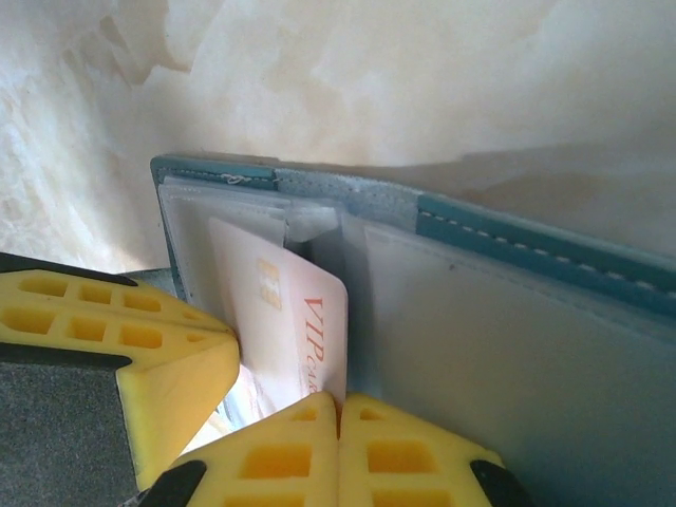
The camera sees point (144,45) at a depth of 11.7cm.
The camera sees point (507,163) at a depth of 6.6cm.
The camera sees point (416,248) at a depth of 7.7cm.
The camera sees point (378,119) at a depth of 7.8cm.
The camera sees point (50,20) at a depth of 14.8cm.
The camera sees point (176,273) at a depth of 14.6cm.
Measured point to point, point (378,119) and point (50,20) are 14.4cm apart.
